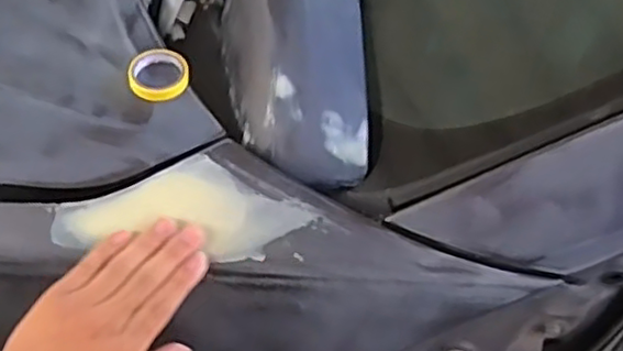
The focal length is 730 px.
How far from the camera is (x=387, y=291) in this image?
510 mm

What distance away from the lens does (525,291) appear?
0.510 meters

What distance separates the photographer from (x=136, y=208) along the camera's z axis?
0.520 meters

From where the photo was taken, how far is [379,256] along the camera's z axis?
509 mm

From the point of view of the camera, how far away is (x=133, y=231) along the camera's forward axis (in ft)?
1.683

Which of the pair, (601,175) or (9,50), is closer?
(601,175)

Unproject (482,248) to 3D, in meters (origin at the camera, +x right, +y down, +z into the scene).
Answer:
(0.114, 0.049, 0.503)

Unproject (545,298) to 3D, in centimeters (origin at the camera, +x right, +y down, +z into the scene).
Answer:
(15.8, 8.4, 51.3)

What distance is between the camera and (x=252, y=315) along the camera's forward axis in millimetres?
529

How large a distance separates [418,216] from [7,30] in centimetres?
38.3

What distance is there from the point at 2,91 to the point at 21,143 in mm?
54

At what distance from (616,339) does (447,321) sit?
0.407ft

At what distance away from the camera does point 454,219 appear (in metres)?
0.503

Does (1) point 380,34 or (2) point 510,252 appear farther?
(1) point 380,34

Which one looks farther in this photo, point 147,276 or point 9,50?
point 9,50

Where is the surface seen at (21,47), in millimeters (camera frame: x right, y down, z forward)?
(-246, -109, 594)

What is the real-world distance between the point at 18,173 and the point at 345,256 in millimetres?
253

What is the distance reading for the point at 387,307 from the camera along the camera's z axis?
0.516m

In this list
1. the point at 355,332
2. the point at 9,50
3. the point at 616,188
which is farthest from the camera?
the point at 9,50

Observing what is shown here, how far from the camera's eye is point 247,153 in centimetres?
54.3

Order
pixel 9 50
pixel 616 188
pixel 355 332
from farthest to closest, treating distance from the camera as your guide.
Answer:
pixel 9 50
pixel 355 332
pixel 616 188

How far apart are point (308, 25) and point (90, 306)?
0.270 meters

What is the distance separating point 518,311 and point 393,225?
0.342ft
